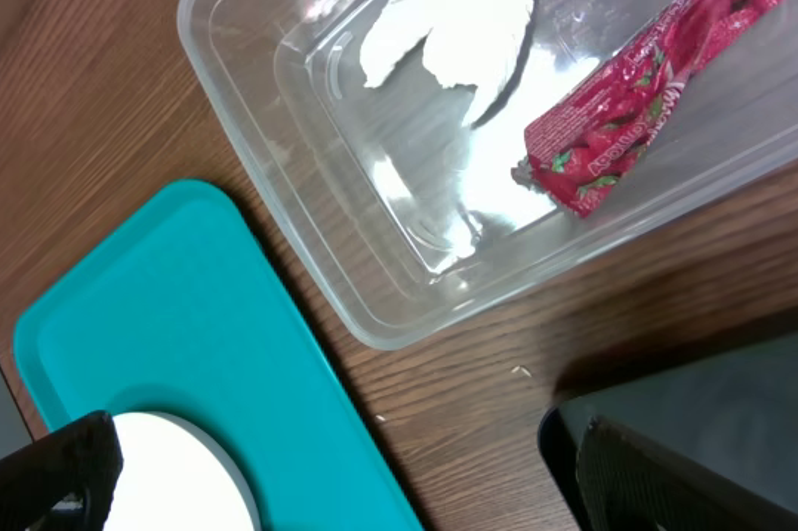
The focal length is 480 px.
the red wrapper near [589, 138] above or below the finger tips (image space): Above.
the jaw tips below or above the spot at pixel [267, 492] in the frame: Above.
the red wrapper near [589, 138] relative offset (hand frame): Right: 11 centimetres, up: 3 centimetres, forward: 15 centimetres.
